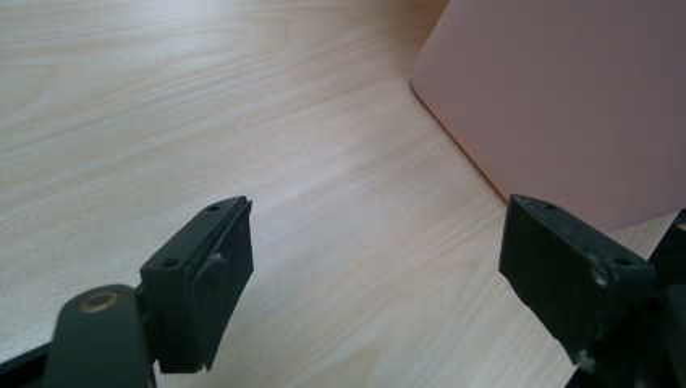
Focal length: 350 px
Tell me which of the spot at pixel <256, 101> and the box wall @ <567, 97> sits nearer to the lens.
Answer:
The box wall @ <567, 97>
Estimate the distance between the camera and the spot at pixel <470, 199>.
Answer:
7.8 inches
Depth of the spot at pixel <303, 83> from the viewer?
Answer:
7.8 inches
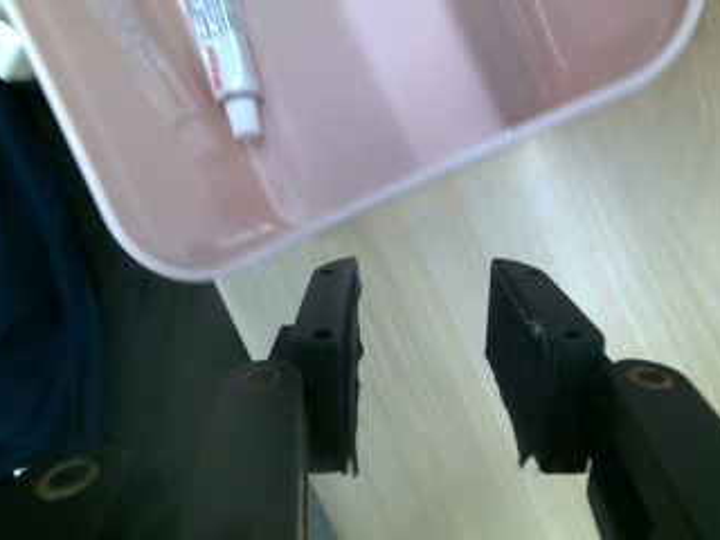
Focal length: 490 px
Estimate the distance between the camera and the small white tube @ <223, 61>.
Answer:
9.0 inches
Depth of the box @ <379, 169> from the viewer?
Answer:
9.5 inches
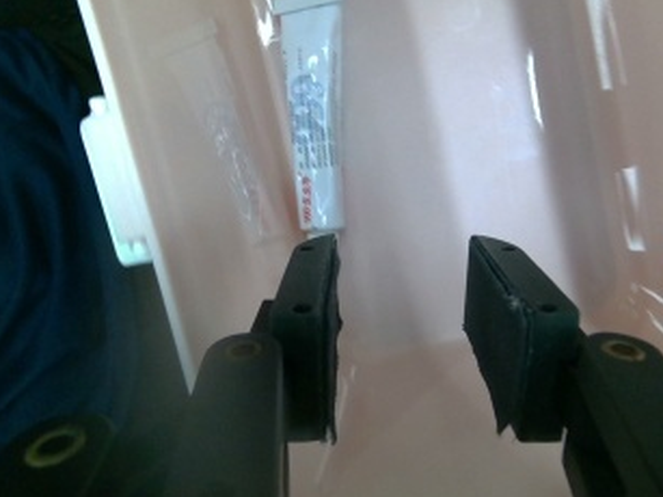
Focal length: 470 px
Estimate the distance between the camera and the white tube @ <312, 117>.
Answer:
8.6 inches
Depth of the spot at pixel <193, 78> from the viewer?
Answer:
9.3 inches
